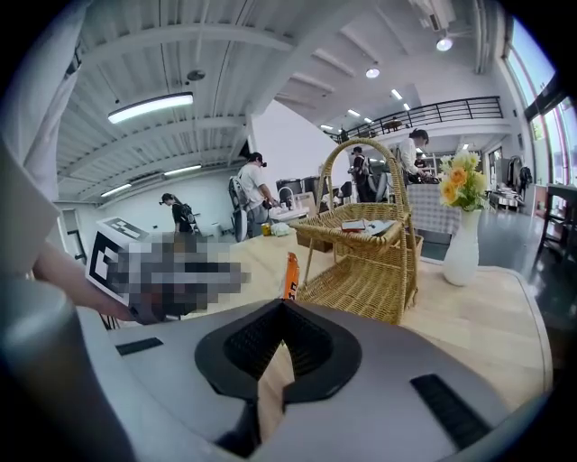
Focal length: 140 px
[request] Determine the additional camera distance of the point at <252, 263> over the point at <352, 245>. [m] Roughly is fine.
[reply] Approx. 0.5 m.
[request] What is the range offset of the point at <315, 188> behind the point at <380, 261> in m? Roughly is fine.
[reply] Approx. 2.6 m.
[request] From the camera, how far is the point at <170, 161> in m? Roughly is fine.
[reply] Approx. 3.1 m.
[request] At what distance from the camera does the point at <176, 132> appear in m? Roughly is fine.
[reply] Approx. 1.8 m.
